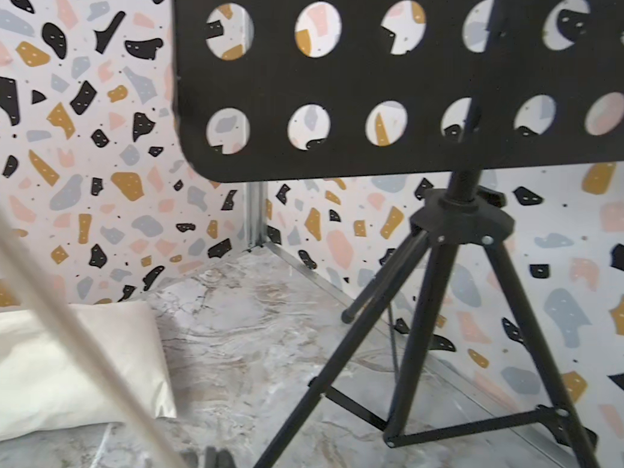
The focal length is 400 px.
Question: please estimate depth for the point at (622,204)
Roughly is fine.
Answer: Roughly 44 cm

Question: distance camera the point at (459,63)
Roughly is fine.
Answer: Roughly 23 cm

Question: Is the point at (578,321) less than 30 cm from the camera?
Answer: No

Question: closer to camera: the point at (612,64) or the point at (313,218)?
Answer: The point at (612,64)

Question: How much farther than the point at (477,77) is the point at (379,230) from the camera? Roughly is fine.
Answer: Roughly 37 cm

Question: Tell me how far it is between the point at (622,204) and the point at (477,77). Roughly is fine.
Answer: Roughly 27 cm

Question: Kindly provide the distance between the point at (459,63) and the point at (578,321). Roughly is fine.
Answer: Roughly 36 cm

